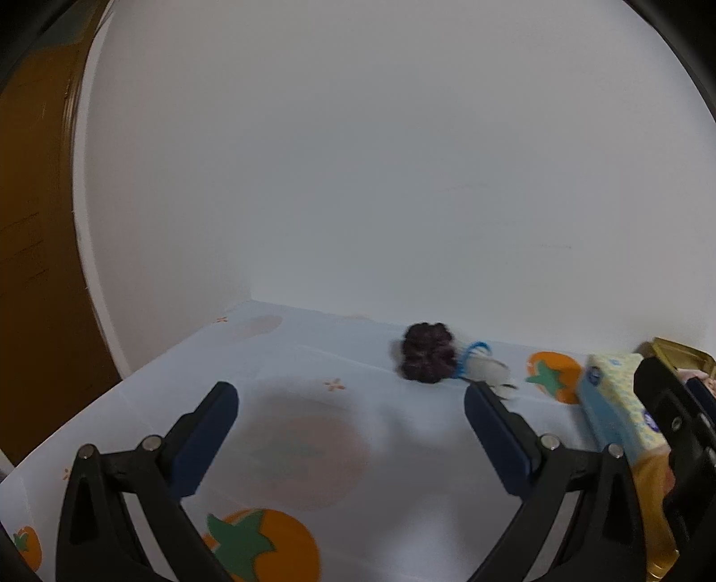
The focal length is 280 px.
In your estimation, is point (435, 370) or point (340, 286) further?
point (340, 286)

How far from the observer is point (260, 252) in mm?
399

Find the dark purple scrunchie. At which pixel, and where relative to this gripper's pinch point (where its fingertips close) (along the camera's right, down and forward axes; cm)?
(425,354), offset (7.0, 1.4, 11.6)

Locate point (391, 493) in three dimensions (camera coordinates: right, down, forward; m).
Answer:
(0.026, 0.122, 0.144)

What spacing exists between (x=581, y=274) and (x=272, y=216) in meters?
0.407

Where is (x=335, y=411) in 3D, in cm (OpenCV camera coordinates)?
(-1.2, 9.0, 21.6)

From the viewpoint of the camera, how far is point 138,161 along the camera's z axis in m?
0.465

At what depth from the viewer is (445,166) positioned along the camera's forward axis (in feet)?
0.832

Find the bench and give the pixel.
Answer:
(313, 448)

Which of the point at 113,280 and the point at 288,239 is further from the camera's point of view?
the point at 113,280

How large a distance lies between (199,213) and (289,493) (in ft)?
1.523

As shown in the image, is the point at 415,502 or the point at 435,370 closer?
the point at 415,502

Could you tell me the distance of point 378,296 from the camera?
34.8 cm

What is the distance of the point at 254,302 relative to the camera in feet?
1.400

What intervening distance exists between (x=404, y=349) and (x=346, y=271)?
0.139 metres

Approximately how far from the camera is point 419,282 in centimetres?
32.0

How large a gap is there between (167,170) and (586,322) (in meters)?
0.755

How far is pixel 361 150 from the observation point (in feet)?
0.923

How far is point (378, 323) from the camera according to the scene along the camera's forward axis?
1.165ft
